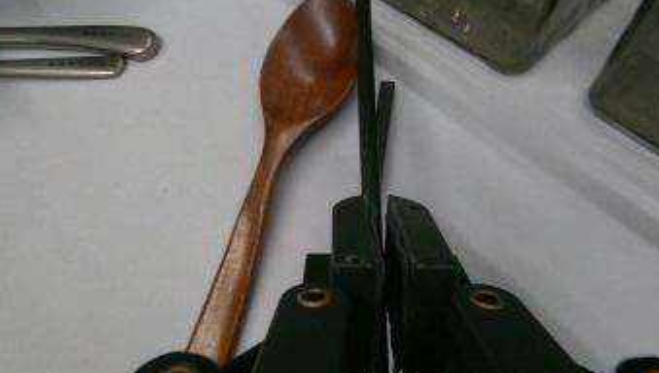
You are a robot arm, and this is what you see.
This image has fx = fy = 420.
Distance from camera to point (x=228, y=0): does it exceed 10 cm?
yes

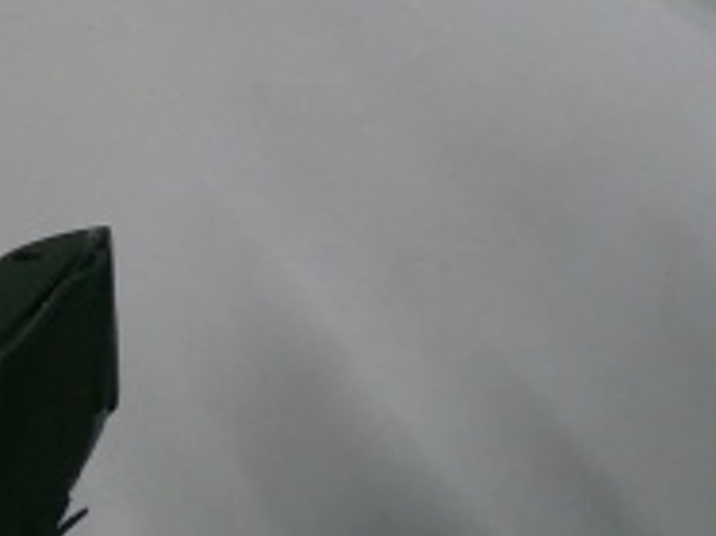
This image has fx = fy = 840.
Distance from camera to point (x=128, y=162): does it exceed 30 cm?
no

